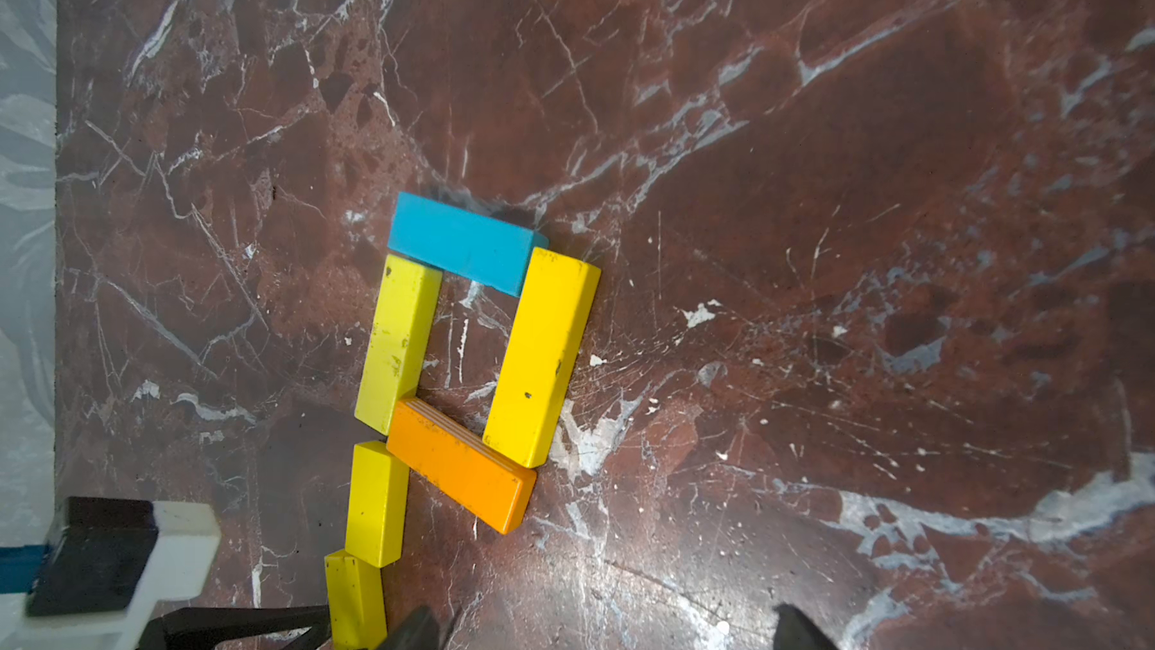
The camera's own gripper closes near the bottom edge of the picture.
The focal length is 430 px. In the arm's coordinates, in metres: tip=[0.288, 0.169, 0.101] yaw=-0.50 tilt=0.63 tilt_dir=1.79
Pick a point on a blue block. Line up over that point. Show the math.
Blue block: pixel (451, 239)
Spot straight below the gripper: (702, 507)
Gap right in the picture ≈ -0.122 m
Gap up in the picture ≈ 0.113 m
Picture right, in the arm's axes = (cos(yaw), sin(yaw)) = (cos(-0.50), sin(-0.50)) = (0.878, -0.479)
Picture up, in the arm's axes = (-sin(yaw), cos(yaw)) = (0.479, 0.878)
Move = gap right × picture right + gap up × picture up = -0.122 × (0.878, -0.479) + 0.113 × (0.479, 0.878) = (-0.053, 0.158) m
Goal = tip + move = (0.288, 0.169) + (-0.053, 0.158) = (0.235, 0.327) m
Distance to move = √((-0.053)² + 0.158²) = 0.167 m
Lined up before moving (within 0.02 m)? 0.167 ≥ 0.02, so no
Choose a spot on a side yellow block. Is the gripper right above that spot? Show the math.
Side yellow block: pixel (353, 579)
Spot straight below the gripper: (702, 507)
Gap right in the picture ≈ -0.196 m
Gap up in the picture ≈ -0.060 m
Picture right, in the arm's axes = (cos(yaw), sin(yaw)) = (cos(-0.50), sin(-0.50)) = (0.878, -0.479)
Picture up, in the arm's axes = (-sin(yaw), cos(yaw)) = (0.479, 0.878)
Move = gap right × picture right + gap up × picture up = -0.196 × (0.878, -0.479) + (-0.060) × (0.479, 0.878) = (-0.201, 0.041) m
Goal = tip + move = (0.288, 0.169) + (-0.201, 0.041) = (0.087, 0.210) m
Distance to move = √((-0.201)² + 0.041²) = 0.205 m
Lined up (within 0.02 m)? 0.205 ≥ 0.02, so no
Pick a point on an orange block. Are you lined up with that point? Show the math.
Orange block: pixel (430, 442)
Spot straight below the gripper: (702, 507)
Gap right in the picture ≈ -0.138 m
Gap up in the picture ≈ 0.017 m
Picture right, in the arm's axes = (cos(yaw), sin(yaw)) = (cos(-0.50), sin(-0.50)) = (0.878, -0.479)
Picture up, in the arm's axes = (-sin(yaw), cos(yaw)) = (0.479, 0.878)
Move = gap right × picture right + gap up × picture up = -0.138 × (0.878, -0.479) + 0.017 × (0.479, 0.878) = (-0.113, 0.081) m
Goal = tip + move = (0.288, 0.169) + (-0.113, 0.081) = (0.175, 0.250) m
Distance to move = √((-0.113)² + 0.081²) = 0.139 m
Lined up (within 0.02 m)? 0.139 ≥ 0.02, so no
